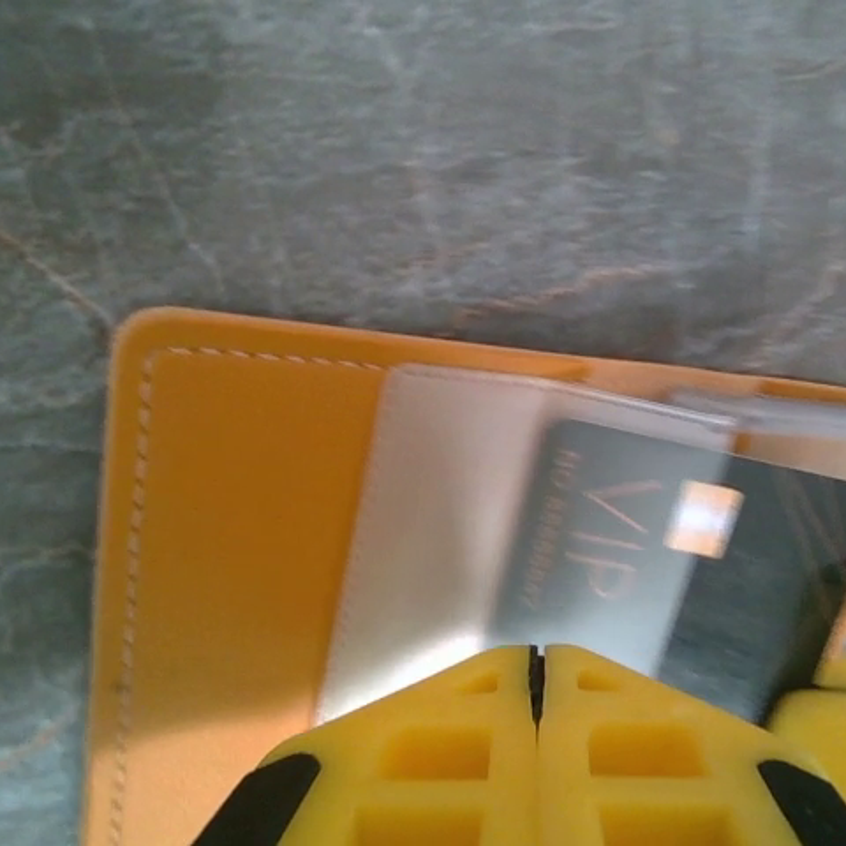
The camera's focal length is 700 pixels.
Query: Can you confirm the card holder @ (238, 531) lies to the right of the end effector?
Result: No
